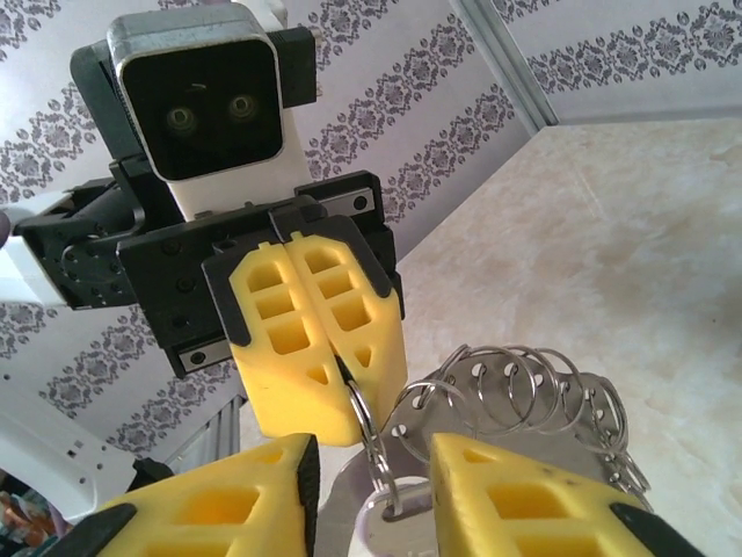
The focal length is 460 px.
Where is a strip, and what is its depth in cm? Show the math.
Position in the image: (657, 49)
Edge pixels: (634, 27), (641, 79)
Size in pixels = √((641 − 634)² + (79 − 27)²) = 52 px
Real size ≈ 6.6 cm
Distance from the camera = focal length × real size ÷ size in pixels = 460 × 6.6 ÷ 52 = 58.4 cm
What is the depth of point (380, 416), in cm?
12.3
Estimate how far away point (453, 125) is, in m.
0.78
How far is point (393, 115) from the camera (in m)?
0.75
